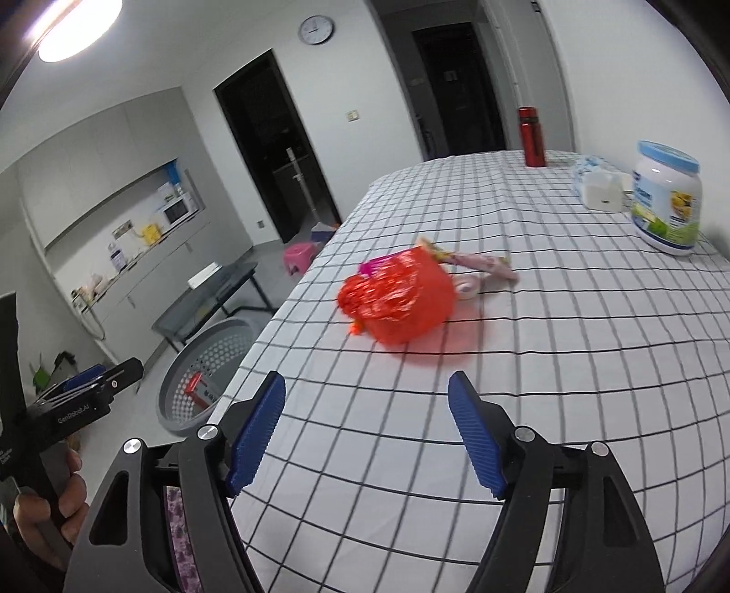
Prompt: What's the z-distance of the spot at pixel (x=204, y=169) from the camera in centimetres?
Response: around 244.4 cm

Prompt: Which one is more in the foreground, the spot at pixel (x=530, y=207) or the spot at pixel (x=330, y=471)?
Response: the spot at pixel (x=330, y=471)

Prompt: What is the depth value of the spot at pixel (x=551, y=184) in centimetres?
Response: around 51.5 cm

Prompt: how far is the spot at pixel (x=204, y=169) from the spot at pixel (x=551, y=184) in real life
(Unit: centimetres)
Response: around 321.0 cm

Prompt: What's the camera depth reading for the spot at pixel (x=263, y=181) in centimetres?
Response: around 267.3 cm

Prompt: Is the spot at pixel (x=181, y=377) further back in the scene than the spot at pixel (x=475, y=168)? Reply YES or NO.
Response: NO

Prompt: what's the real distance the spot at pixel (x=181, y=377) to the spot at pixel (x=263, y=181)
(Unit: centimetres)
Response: around 276.3 cm

